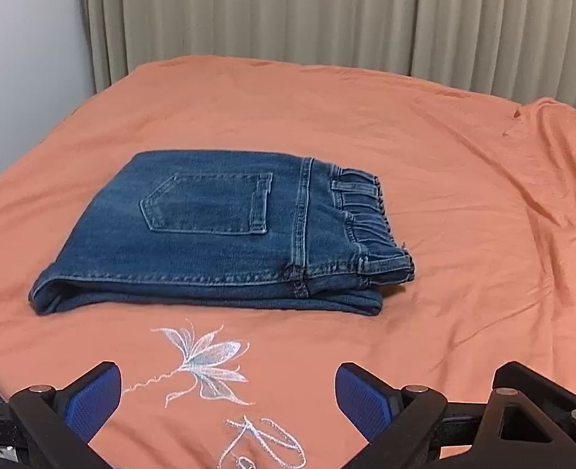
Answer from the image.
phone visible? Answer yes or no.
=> No.
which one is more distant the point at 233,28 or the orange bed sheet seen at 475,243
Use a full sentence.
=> Between the point at 233,28 and the orange bed sheet seen at 475,243, the object deeper in the scene is the point at 233,28.
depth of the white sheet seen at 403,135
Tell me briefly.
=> This photo doesn't show any white sheet.
